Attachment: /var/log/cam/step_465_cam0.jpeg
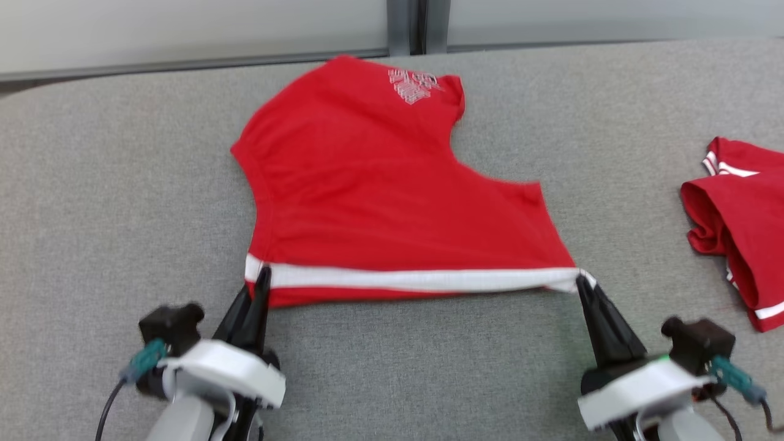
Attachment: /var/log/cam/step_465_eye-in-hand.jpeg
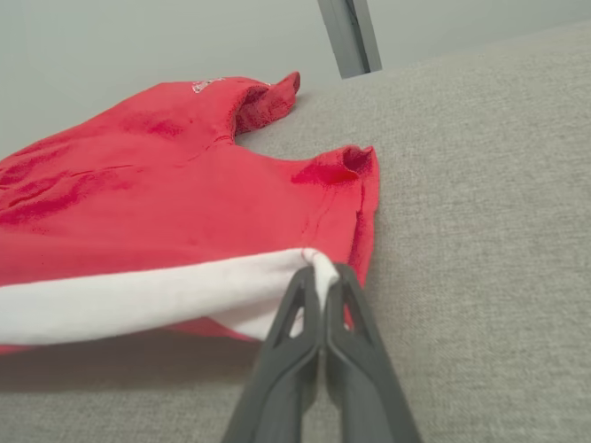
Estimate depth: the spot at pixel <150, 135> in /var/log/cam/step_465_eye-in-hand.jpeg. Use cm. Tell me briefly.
Depth: 28.8 centimetres.
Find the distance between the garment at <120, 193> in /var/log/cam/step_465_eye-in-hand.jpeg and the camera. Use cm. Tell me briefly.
About 24.1 centimetres.
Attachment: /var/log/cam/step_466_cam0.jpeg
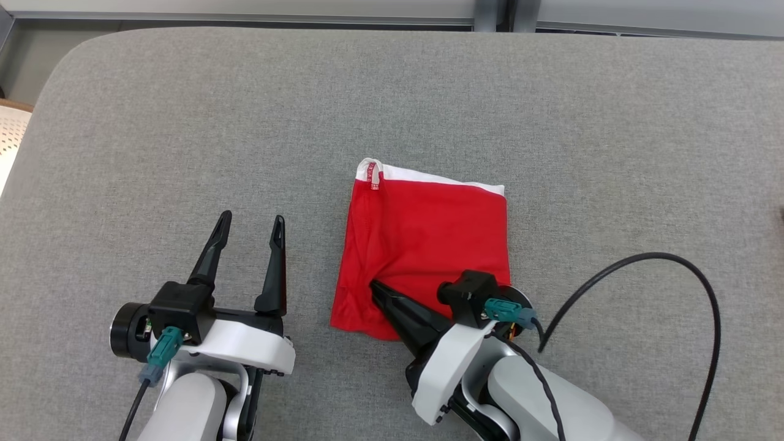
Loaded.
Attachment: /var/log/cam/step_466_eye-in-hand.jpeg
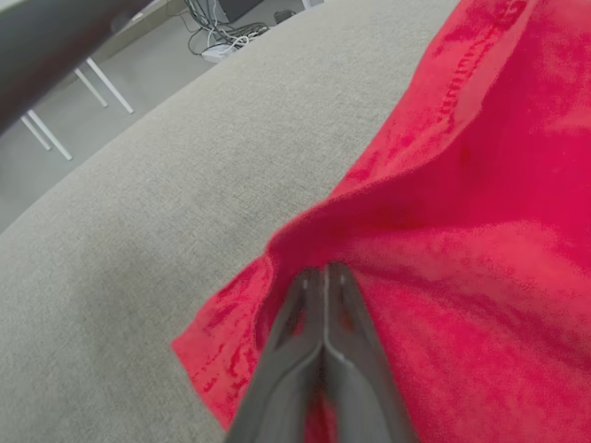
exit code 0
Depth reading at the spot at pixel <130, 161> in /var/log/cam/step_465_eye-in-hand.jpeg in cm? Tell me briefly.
26.6 centimetres.
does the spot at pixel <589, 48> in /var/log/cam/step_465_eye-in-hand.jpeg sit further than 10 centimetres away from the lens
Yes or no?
yes
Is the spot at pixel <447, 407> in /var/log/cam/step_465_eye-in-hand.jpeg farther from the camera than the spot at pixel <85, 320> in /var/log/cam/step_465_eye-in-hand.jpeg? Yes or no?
no
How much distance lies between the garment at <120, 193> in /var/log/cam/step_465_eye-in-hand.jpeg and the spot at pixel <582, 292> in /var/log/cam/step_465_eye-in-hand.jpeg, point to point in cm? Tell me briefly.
Around 21.7 centimetres.
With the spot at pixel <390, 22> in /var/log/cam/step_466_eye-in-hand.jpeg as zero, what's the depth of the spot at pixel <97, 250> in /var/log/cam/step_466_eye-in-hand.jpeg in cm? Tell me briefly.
Close to -5.5 centimetres.
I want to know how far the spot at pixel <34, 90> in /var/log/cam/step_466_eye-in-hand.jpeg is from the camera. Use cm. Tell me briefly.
11.1 centimetres or so.
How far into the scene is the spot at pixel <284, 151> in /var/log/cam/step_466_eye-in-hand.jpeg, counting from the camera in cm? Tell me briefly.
Around 24.6 centimetres.
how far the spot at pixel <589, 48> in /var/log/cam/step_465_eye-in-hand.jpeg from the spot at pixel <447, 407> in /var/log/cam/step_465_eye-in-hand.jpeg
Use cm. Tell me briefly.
approx 24.2 centimetres
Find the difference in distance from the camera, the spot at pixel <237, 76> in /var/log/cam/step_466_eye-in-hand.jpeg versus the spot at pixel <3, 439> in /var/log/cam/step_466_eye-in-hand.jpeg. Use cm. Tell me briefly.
The gap is 19.2 centimetres.
